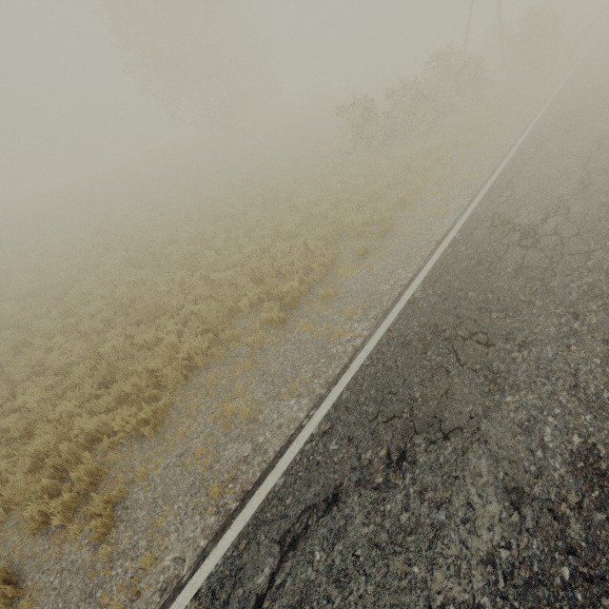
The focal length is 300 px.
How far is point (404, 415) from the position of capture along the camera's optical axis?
183 inches

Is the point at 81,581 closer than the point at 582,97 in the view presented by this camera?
Yes

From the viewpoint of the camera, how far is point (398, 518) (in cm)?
368

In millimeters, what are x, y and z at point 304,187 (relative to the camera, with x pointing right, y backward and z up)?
(-23, -14430, 5524)

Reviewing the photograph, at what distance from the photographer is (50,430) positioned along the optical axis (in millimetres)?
5863

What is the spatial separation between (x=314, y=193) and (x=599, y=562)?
13.5 m

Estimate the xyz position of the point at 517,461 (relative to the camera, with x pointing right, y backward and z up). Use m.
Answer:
(2.66, -3.81, -1.96)

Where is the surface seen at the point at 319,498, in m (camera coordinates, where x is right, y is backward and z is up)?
(0.20, -4.09, -2.60)

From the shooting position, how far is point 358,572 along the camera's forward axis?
3.39 m

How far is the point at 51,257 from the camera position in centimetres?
1582

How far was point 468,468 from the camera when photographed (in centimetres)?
388

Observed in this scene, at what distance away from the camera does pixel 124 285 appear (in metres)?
10.5

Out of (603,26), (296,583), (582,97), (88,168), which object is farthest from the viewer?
(88,168)

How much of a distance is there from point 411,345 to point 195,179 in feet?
69.6

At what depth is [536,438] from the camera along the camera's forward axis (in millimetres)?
3949

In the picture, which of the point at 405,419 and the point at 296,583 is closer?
the point at 296,583

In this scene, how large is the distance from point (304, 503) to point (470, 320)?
14.1ft

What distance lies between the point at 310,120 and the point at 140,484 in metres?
32.2

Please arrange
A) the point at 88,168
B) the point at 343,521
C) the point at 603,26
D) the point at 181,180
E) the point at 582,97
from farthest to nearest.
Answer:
the point at 88,168 → the point at 603,26 → the point at 181,180 → the point at 582,97 → the point at 343,521

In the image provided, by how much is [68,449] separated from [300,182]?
1406 cm

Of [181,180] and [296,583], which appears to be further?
[181,180]

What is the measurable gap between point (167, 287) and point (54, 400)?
4.28 metres

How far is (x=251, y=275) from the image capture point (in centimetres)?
946
